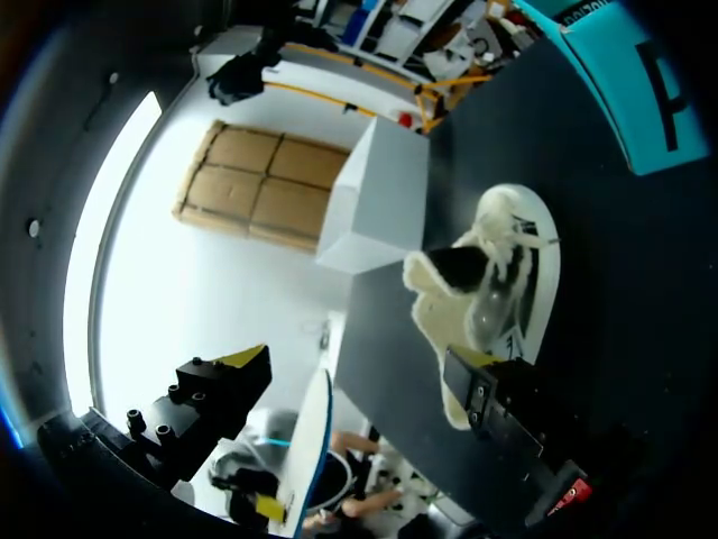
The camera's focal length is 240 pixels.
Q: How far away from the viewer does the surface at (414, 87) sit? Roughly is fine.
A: 155cm
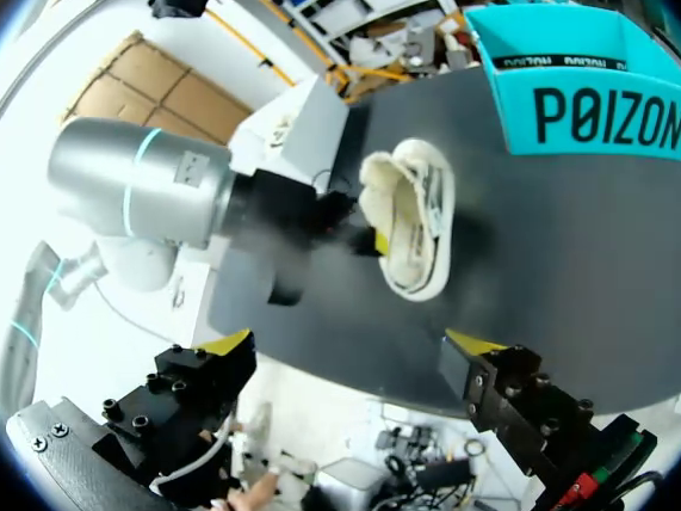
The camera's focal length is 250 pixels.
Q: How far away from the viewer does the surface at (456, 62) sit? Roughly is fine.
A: 118cm
